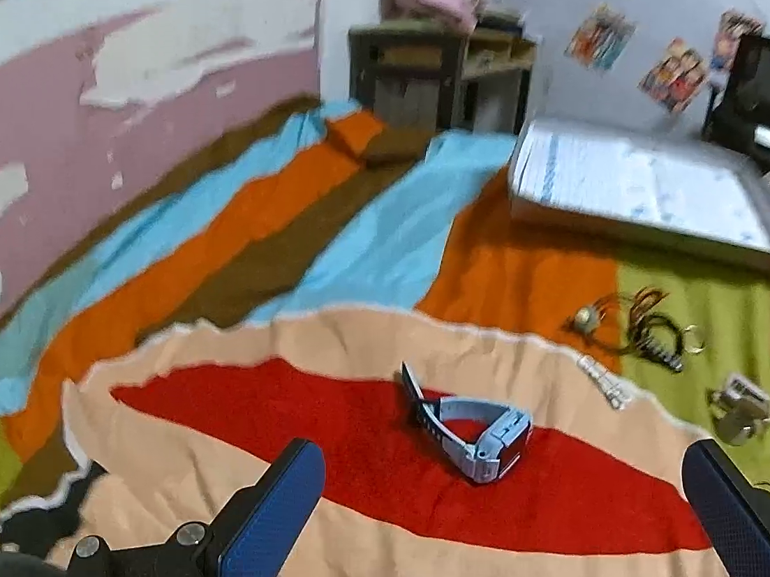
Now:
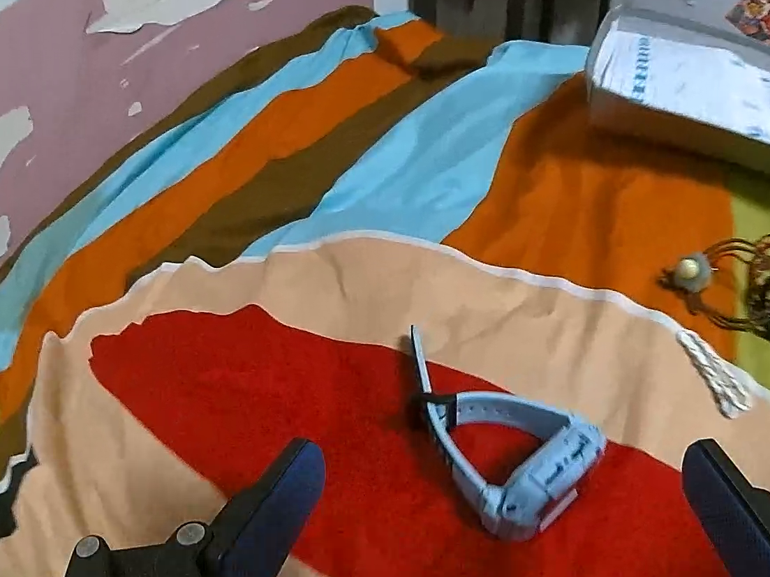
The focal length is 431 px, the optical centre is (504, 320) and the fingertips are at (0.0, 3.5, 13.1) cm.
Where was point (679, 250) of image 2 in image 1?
[577, 305]
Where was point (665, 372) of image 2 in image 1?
[570, 384]
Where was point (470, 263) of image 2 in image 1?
[434, 323]
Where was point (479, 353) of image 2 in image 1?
[448, 378]
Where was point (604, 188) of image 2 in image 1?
[523, 265]
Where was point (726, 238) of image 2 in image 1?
[611, 294]
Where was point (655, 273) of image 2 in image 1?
[561, 321]
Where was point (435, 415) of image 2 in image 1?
[429, 410]
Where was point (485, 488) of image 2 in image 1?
[466, 446]
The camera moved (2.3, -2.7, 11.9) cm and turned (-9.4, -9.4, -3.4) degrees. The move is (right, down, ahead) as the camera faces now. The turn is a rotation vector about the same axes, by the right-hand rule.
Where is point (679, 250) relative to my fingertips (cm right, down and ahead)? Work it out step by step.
Same point in image 1: (577, 305)
Lens distortion: too large to triangulate
Depth by eye ≈ 26.1 cm
Right of the camera ≈ 11.4 cm
Down from the camera ≈ -4.5 cm
From the fingertips = (right, down, depth) - fingertips = (11.4, -4.5, 26.1) - (0.0, 3.5, 13.1) = (11.4, -8.0, 13.0) cm
Is that point where the fingertips would close? no
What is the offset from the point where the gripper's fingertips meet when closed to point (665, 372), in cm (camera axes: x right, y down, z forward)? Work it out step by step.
Same point in image 1: (570, 384)
Lens distortion: small
With the camera's turn undone = (570, 384) rotated by (9.4, 9.4, 3.4) degrees = (642, 320)
Parallax in y = 320 - 372 = -52 px
Pixels from centre = 320 - 320 = 0 px
Depth = (focal length · move down - pixels from centre · move ahead) / parallax = (431 · (-2.7) - 0 · 11.9) / (-52) = (-1163.7 - 0) / (-52) = -1163.7 / (-52) = 22.4 cm
Right of the camera ≈ 8.8 cm
Down from the camera ≈ 2.9 cm
From the fingertips = (right, down, depth) - fingertips = (8.8, 2.9, 22.4) - (0.0, 3.5, 13.1) = (8.8, -0.6, 9.3) cm
Is that point where the fingertips would close? no
